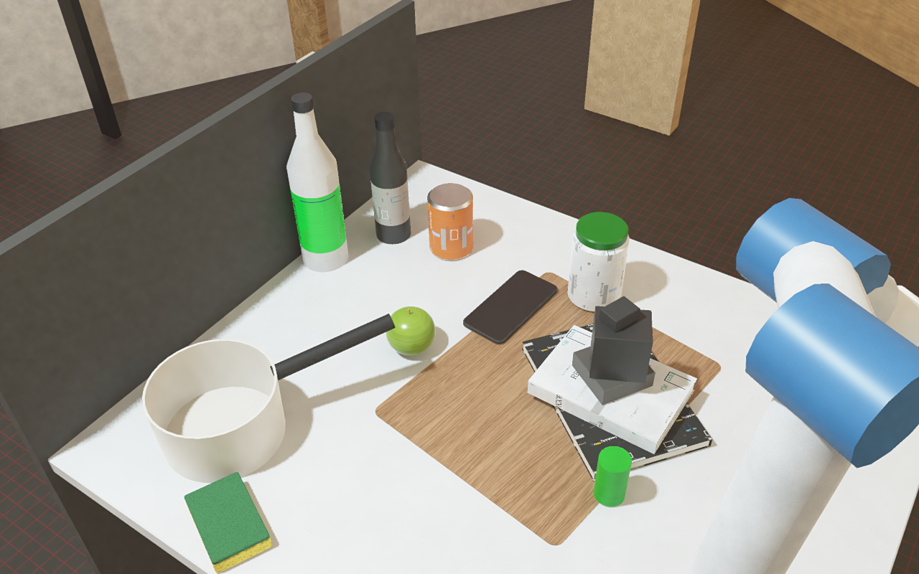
<question>Which one's nearer, the point at (502, 59) or the cylinder at (612, 476)? Tell me briefly.</question>
<answer>Going with the cylinder at (612, 476).</answer>
<question>Straight-line distance, the block at (619, 313) to the cylinder at (612, 476)? Tell me briefly.</question>
<answer>About 20.3 cm apart.</answer>
<question>How far would I have to move to get from the box at (621, 349) to the phone at (510, 306) in a straight line? Tell me briefly.</question>
<answer>Estimated: 27.4 cm.</answer>
<question>Looking at this photo, is the point at (288, 364) farther from the camera than the phone at (510, 306)? Write 1 for yes and 0 for no.</question>
<answer>0</answer>
<question>So which is further, the point at (795, 139) or the point at (656, 560)? Tell me briefly.</question>
<answer>The point at (795, 139), by depth.</answer>
